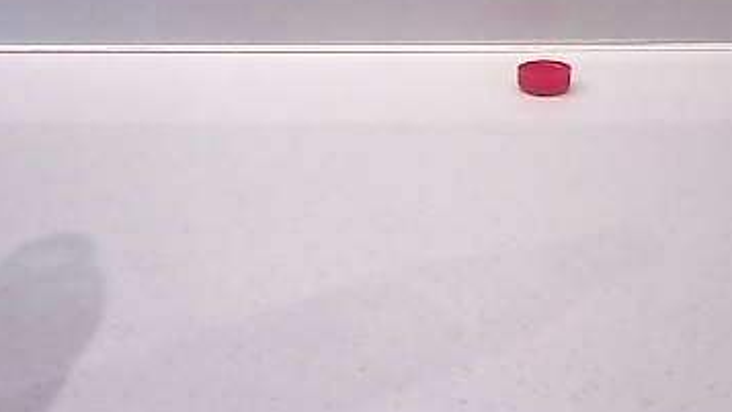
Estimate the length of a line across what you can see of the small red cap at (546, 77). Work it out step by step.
Real size ≈ 3.2 cm
Opposite edges: (519, 77), (571, 77)
Size in pixels = 571 − 519 = 52 px
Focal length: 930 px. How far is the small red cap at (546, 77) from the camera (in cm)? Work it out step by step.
Distance = focal length × real size / size in pixels = 930 × 3.2 / 52 = 57.2 cm
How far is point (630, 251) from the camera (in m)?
0.392
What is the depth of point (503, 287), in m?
0.366
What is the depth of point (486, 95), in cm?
57.0
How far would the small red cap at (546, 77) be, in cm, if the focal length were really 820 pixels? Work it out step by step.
Distance = focal length × real size / size in pixels = 820 × 3.2 / 52 = 50.5 cm
